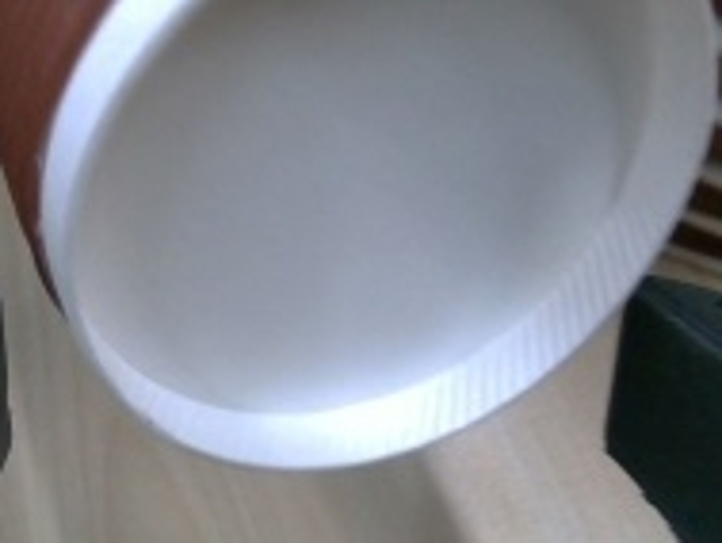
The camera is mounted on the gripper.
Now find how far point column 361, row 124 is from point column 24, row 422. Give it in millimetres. 135 millimetres
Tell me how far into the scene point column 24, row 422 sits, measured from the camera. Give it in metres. 0.168 metres
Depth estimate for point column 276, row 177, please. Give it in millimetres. 61 millimetres
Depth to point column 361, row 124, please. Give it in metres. 0.061 metres
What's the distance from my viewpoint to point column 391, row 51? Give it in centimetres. 5.9 centimetres
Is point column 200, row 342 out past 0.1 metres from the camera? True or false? false
